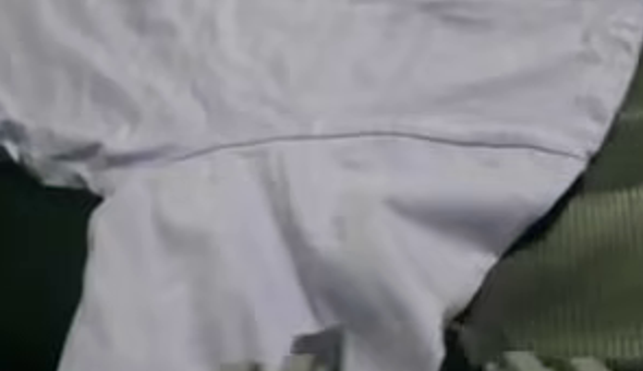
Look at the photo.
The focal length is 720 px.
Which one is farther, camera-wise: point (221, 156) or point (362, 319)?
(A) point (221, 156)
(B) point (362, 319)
(A) point (221, 156)
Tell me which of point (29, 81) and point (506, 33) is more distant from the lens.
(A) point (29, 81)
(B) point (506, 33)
(A) point (29, 81)
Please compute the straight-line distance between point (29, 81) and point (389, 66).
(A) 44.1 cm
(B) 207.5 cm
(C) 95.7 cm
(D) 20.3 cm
(D) 20.3 cm
